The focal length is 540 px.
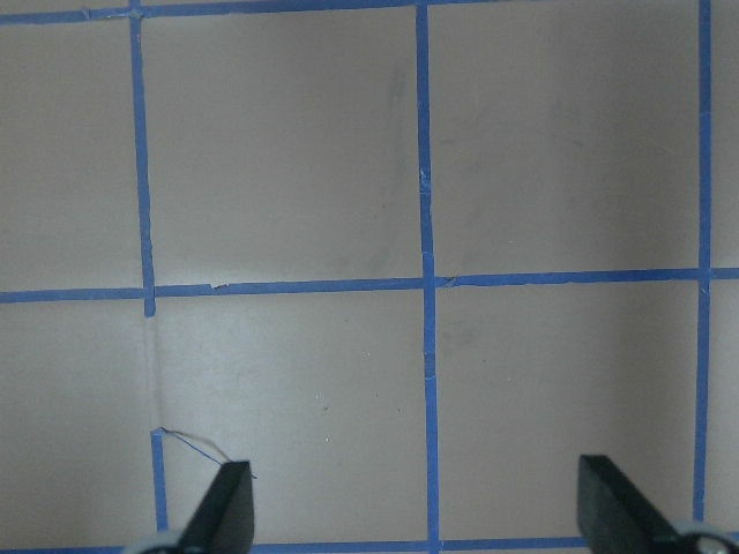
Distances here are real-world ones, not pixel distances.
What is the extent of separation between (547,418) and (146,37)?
1.573 ft

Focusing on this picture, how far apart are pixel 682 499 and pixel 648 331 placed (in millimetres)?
157

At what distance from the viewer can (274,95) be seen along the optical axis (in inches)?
18.00

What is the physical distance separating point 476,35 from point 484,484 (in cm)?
39.1

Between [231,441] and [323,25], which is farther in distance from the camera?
[231,441]

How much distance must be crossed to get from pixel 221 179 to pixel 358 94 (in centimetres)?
13.9

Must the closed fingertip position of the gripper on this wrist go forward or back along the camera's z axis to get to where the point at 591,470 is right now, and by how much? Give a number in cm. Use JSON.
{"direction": "back", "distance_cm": 2.5}

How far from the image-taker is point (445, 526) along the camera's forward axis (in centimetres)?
48.6

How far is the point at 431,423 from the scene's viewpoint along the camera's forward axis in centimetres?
47.9

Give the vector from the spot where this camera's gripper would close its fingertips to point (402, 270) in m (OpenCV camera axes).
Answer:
(0.015, -0.063, 0.308)

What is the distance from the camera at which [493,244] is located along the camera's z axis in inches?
18.31

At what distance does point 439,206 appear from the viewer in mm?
463

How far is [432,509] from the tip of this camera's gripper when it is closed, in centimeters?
36.2

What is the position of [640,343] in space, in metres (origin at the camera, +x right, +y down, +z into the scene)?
(0.235, 0.058, 0.470)

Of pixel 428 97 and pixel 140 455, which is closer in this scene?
pixel 428 97

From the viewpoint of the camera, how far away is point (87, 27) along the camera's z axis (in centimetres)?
45.5

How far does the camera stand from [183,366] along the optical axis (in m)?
0.478

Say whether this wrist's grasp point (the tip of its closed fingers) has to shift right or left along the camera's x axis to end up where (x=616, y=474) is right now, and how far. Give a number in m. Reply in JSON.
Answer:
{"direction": "right", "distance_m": 0.048}

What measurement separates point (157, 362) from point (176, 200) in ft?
0.477

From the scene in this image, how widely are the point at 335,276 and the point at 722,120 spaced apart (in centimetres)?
35.5

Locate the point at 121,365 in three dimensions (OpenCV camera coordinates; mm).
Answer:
(-223, 79, 479)

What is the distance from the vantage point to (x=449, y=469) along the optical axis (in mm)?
482

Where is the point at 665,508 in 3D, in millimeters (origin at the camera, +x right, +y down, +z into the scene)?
(265, 209, 482)

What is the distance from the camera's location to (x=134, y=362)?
0.478m
